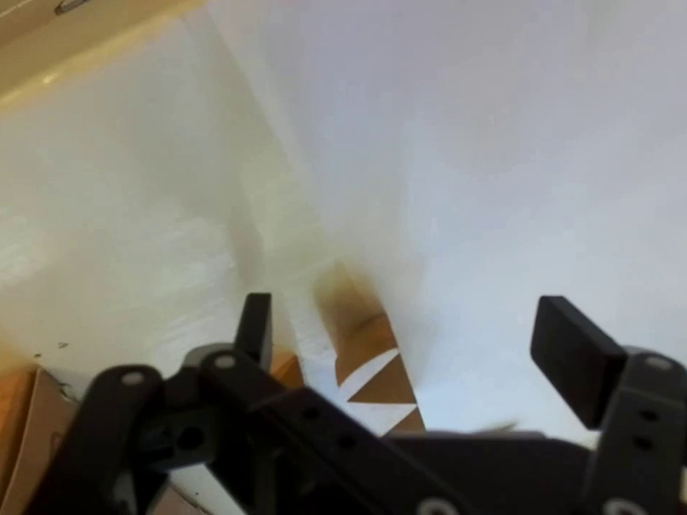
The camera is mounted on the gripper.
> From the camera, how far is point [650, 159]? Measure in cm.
17.2 cm.
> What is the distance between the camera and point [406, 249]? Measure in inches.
6.8 in.
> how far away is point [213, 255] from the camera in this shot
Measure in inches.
6.1 in.
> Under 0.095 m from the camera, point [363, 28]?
No.
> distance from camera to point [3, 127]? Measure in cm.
11.7 cm.
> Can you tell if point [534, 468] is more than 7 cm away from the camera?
Yes.
